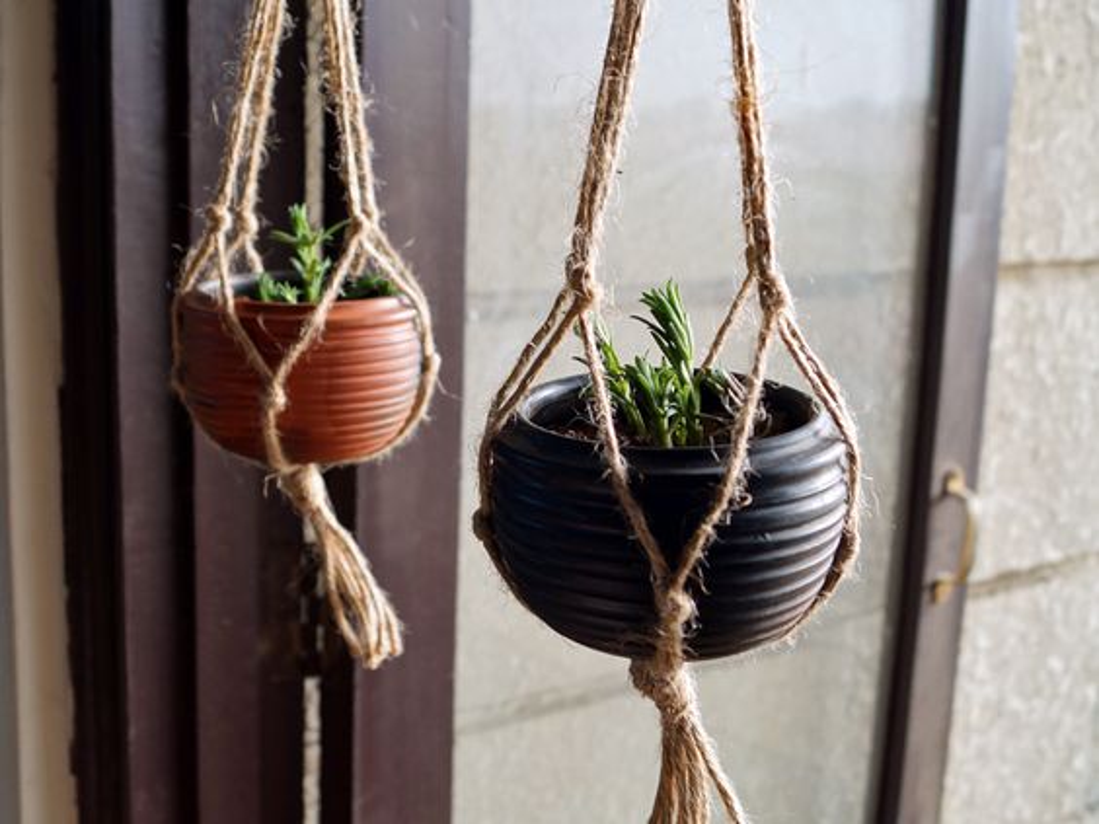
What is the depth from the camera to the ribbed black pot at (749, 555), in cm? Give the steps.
Opposite edges: (488, 517), (844, 517)
True size across the line of sight: about 11.9 cm
Size in the image = 844 - 488 = 356 px
Focal length: about 1310 px
Depth = focal length * true size / size in the image = 1310 * 11.9 / 356 = 43.8 cm
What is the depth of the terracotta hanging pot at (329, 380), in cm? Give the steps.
Opposite edges: (178, 370), (420, 370)
True size across the line of sight: about 11.5 cm
Size in the image = 420 - 178 = 242 px
Depth = focal length * true size / size in the image = 1310 * 11.5 / 242 = 62.3 cm
